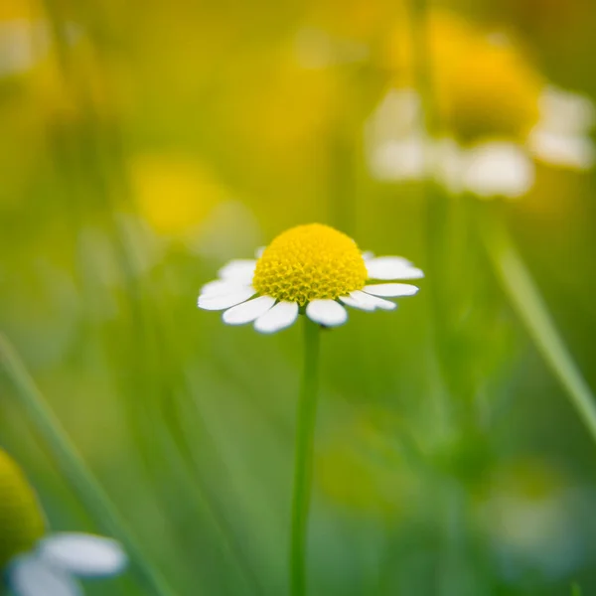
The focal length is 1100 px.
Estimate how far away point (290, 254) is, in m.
0.088
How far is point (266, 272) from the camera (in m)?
0.089
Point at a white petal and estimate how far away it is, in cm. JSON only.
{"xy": [83, 554], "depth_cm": 8.1}
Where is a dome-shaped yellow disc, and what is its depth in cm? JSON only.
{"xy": [310, 265], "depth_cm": 8.7}
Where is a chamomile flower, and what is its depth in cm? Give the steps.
Pixel: (306, 281)
Edge pixels: (201, 293), (419, 269)
Apparent span = √((419 - 201)² + (293 - 269)²) = 219 px
True span ≈ 1.8 cm
Depth = focal length · true span / apparent span = 1100 · 1.8 / 219 = 9.0 cm
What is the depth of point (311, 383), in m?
0.081
